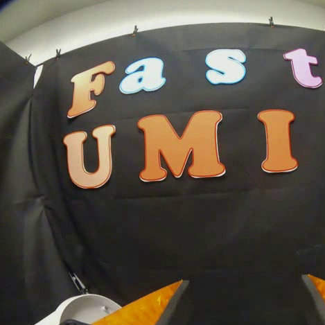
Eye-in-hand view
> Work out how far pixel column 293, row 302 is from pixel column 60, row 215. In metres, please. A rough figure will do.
1.37 m.
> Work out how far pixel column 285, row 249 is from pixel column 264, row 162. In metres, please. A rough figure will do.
0.47 m.
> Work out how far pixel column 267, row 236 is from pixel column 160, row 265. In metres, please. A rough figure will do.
0.54 m.
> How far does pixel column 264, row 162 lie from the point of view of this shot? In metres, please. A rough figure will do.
0.94 m.
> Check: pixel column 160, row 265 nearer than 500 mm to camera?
No.
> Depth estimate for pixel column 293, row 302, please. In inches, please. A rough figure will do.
31 in.
